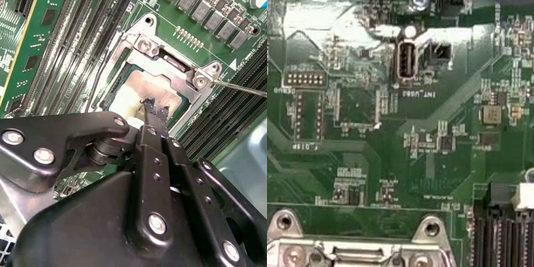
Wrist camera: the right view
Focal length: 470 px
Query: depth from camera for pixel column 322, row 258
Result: roughly 0.167m
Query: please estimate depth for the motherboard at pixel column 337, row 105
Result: roughly 0.178m
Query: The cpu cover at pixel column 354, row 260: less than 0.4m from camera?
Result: yes
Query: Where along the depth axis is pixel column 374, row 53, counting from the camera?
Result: roughly 0.182m
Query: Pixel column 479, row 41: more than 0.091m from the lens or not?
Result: yes
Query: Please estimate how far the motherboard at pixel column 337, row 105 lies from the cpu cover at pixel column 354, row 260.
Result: roughly 0.058m
